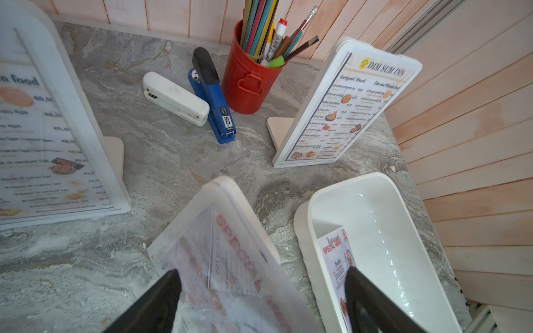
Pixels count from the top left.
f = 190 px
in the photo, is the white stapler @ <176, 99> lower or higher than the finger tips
The white stapler @ <176, 99> is higher in the photo.
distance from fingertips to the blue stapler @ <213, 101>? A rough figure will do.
Estimated at 28 cm.
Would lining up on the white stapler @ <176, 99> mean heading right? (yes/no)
no
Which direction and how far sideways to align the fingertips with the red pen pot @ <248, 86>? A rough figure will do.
Probably 2 cm left.
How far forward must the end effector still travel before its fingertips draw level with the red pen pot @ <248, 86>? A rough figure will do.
Approximately 28 cm.
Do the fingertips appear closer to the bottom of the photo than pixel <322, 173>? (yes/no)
Yes.
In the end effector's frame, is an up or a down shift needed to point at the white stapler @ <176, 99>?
You'd move up.
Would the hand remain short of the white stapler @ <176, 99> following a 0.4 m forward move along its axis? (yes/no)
no
